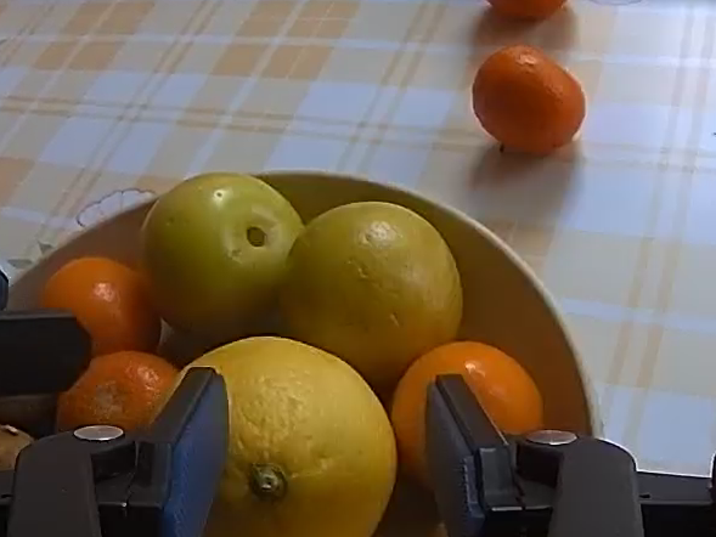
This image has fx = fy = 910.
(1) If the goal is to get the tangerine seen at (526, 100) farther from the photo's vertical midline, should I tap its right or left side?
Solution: left
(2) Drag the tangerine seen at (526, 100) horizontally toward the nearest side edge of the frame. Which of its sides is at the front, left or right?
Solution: right
